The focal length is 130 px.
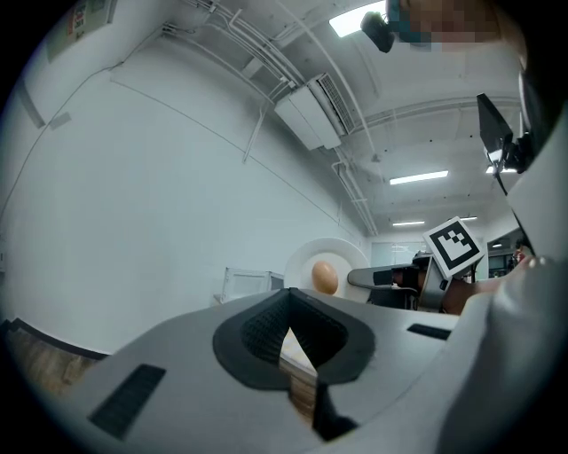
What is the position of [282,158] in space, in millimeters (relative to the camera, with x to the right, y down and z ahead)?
(-58, -930, 1758)

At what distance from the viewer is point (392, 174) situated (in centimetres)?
292.0

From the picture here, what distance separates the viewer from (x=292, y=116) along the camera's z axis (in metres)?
1.45

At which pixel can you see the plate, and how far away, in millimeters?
(345, 252), 233 millimeters

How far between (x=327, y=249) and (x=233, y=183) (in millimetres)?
1208

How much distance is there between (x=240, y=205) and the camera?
1.25 meters

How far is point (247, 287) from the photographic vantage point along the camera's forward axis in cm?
88.4

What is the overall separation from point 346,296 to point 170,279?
113.8 cm

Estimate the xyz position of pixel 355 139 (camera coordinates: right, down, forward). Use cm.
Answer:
(140.5, -174.7, 229.9)

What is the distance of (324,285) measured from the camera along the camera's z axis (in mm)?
200

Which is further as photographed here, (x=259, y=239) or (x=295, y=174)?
(x=295, y=174)

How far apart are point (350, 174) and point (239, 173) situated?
190.5 centimetres

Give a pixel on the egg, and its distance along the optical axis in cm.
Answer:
[326, 275], 20.2 cm

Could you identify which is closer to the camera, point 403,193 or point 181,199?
point 181,199

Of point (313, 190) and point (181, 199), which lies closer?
point (181, 199)

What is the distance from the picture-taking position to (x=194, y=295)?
87.1cm

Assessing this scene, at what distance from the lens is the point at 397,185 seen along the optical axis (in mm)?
3318

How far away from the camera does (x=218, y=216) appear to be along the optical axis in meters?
1.09

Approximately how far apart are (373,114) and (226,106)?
212.2cm
